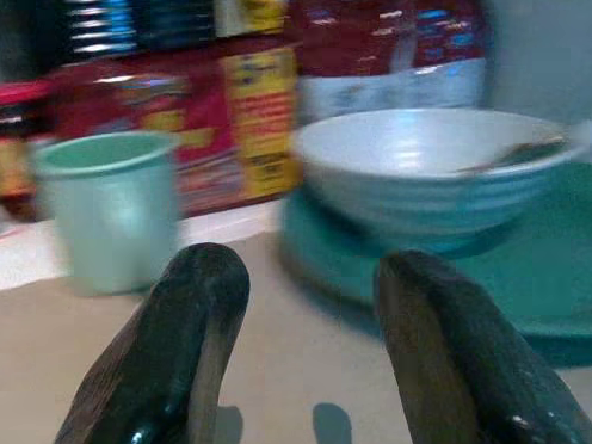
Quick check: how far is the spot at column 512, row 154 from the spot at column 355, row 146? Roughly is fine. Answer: roughly 4 inches
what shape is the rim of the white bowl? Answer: round
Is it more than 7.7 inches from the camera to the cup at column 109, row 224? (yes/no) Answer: yes
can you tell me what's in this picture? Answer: two dark gripper fingers reach over a light surface toward a pale green cup and a white bowl sitting on something green, with colorful packages behind them.
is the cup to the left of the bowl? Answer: yes, it is
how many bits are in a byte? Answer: eight bits
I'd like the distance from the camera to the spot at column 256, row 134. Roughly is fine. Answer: roughly 15 inches
